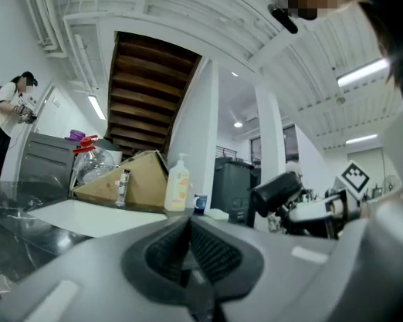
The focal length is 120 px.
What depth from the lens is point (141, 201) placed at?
1.856 ft

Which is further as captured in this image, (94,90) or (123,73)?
(94,90)

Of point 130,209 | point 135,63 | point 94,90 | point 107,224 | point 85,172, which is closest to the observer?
point 107,224

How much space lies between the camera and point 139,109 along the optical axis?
6.187 ft

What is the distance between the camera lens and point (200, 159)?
1164 millimetres

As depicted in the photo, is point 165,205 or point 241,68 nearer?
point 165,205

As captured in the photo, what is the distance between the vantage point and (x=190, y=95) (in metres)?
1.95

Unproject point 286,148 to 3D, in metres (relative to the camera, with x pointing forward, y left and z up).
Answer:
(4.124, -3.356, 0.467)

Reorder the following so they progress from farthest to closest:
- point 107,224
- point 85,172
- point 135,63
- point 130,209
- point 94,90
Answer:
point 94,90
point 135,63
point 85,172
point 130,209
point 107,224

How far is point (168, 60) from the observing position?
1.39 m

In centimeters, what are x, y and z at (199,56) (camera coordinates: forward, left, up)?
(140.0, -1.7, 156.4)

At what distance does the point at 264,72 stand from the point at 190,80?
4.364 ft

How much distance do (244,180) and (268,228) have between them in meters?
0.62

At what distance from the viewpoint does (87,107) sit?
2.22 m

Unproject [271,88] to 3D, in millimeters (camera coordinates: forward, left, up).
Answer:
(1627, -1185, 1181)

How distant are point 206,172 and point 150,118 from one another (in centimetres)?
168.2

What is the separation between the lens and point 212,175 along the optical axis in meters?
1.07

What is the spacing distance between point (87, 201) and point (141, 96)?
1.97 metres

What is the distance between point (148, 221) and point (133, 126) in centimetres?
223.5

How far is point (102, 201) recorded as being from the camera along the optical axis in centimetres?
40.8

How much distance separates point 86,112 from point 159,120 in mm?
2540

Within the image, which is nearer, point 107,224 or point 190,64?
point 107,224

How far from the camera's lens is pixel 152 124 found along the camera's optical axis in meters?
2.23
